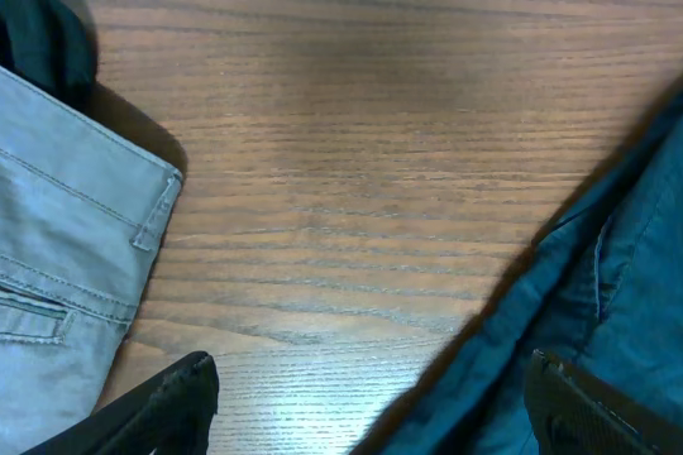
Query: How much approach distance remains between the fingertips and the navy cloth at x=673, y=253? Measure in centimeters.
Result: about 13.4cm
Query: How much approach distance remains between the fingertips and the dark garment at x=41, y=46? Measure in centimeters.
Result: about 16.5cm
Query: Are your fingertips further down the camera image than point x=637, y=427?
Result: no
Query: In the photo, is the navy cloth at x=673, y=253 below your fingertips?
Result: no
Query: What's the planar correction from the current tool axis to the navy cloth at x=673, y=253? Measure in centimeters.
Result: right: 17.4cm; down: 4.5cm
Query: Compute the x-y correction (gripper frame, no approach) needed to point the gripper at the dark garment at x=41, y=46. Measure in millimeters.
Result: left: 176mm; up: 64mm
